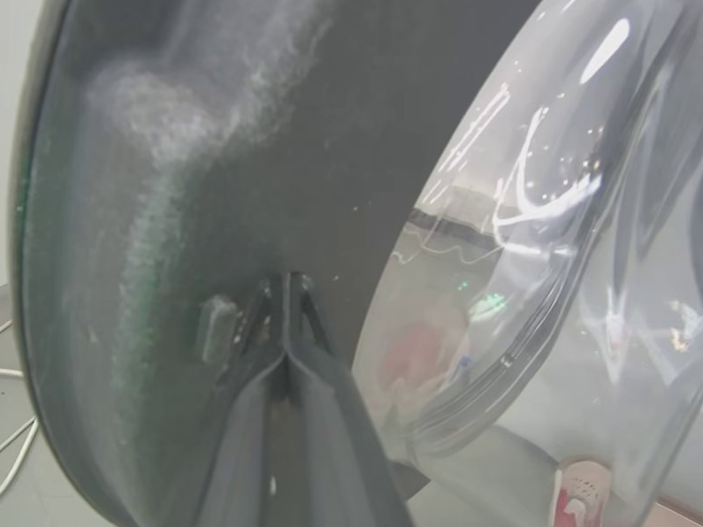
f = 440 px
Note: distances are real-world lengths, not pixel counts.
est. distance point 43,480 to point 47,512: 5 centimeters
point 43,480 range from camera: 54 centimeters
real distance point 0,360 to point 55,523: 33 centimeters
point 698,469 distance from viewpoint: 53 centimeters
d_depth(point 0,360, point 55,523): 17 centimeters
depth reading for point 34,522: 50 centimeters
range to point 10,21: 56 centimeters
